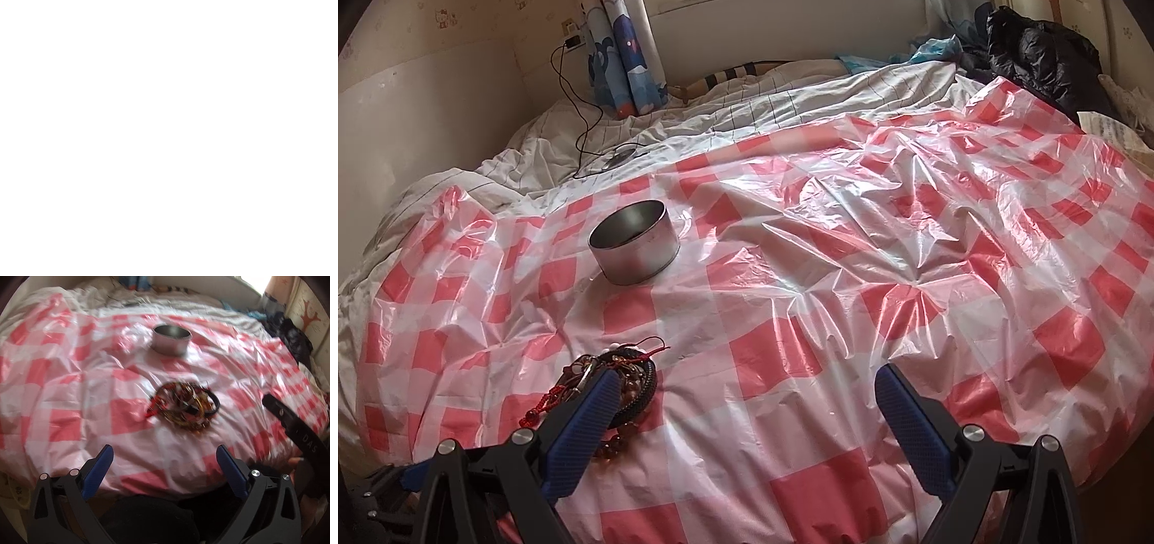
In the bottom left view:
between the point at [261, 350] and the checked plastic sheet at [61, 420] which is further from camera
As for the point at [261, 350] and the checked plastic sheet at [61, 420], the farther away is the point at [261, 350].
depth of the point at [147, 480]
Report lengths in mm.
The range from the camera to the point at [147, 480] is 138 mm.
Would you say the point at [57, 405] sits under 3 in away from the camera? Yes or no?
no
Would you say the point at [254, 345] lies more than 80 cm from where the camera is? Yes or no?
no
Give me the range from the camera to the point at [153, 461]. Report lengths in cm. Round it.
Seen from the camera, the point at [153, 461] lies at a depth of 15 cm.
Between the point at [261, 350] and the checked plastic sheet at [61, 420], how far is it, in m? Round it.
The distance from the checked plastic sheet at [61, 420] to the point at [261, 350] is 0.78 m.
